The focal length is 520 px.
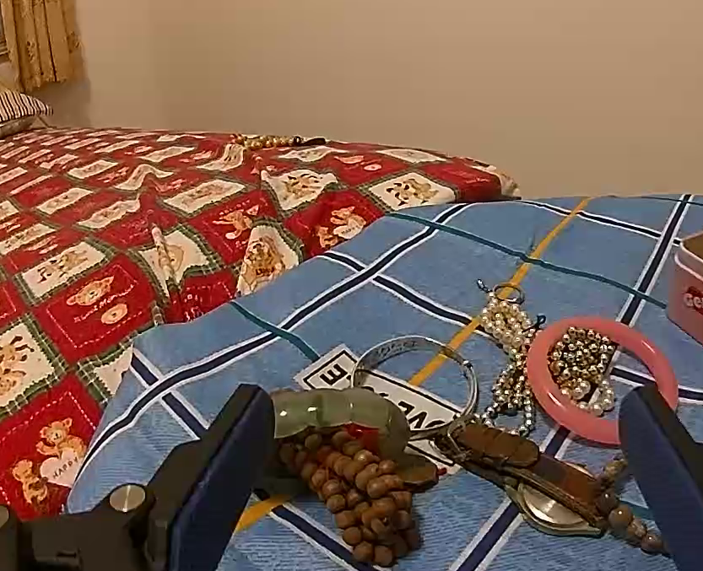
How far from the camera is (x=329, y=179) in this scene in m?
0.519

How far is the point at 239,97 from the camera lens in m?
1.946

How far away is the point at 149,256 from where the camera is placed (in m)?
0.409

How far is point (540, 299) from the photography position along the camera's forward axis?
1.002 ft

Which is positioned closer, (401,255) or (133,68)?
(401,255)

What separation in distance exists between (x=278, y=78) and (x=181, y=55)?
58.2cm

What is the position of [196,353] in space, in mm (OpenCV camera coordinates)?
(-83, 36, 266)

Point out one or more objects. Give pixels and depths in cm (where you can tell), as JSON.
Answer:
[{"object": "green jade bracelet", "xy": [338, 414]}, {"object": "silver bangle", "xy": [414, 376]}, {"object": "watch", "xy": [537, 482], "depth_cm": 18.3}, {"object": "pink bangle", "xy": [575, 414]}, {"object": "pearl strand", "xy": [511, 347]}]

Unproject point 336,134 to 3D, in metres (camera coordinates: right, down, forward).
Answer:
(-0.062, -0.520, 1.757)

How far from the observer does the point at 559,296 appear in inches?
11.95

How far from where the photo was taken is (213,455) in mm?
89

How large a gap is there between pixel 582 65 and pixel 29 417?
138.5 cm

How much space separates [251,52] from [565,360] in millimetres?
1880

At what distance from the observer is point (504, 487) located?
0.640ft

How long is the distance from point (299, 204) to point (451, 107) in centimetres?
113.8

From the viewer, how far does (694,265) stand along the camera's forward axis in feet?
0.788

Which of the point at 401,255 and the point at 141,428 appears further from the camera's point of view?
the point at 401,255

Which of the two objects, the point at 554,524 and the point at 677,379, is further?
the point at 677,379
